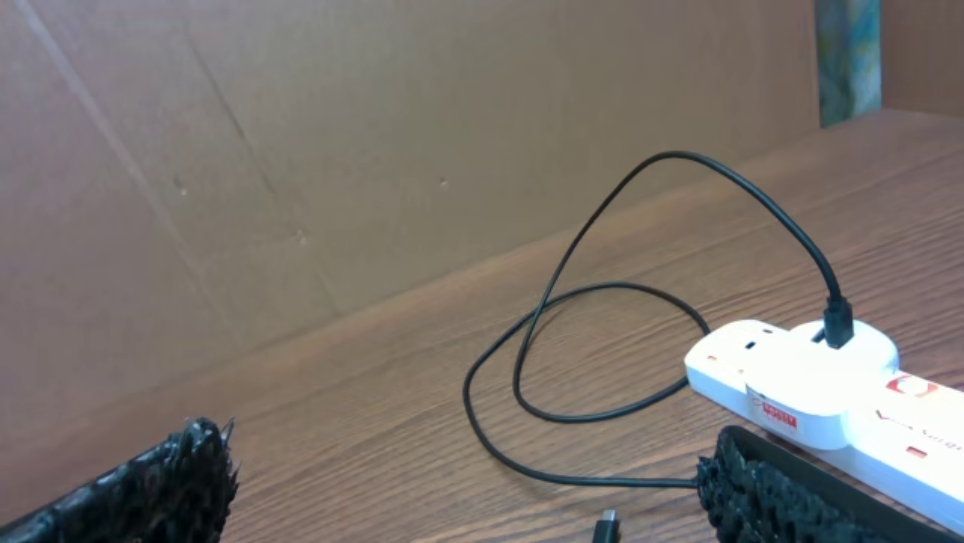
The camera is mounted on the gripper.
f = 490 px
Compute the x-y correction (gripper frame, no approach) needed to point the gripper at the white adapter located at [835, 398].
The sideways and vertical offset from the gripper's axis to the white adapter located at [835, 398] is 17.1 cm right and 8.2 cm down.
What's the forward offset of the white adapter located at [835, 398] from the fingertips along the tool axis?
For the fingertips to be even with the white adapter located at [835, 398], the arm must advance 11.6 cm.
